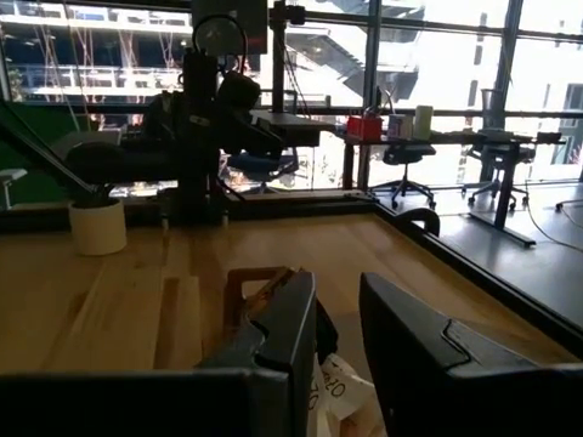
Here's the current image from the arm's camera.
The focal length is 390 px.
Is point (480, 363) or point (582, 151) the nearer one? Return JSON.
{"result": "point (480, 363)"}

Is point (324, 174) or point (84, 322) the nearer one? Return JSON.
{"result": "point (84, 322)"}

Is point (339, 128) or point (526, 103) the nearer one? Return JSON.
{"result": "point (339, 128)"}

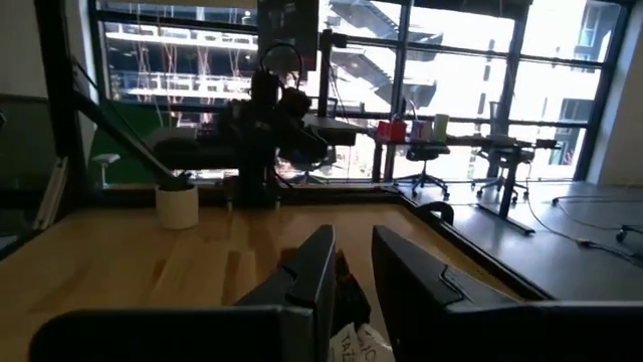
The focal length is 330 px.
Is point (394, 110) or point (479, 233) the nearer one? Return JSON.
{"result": "point (479, 233)"}

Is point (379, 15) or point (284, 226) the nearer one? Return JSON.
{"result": "point (284, 226)"}

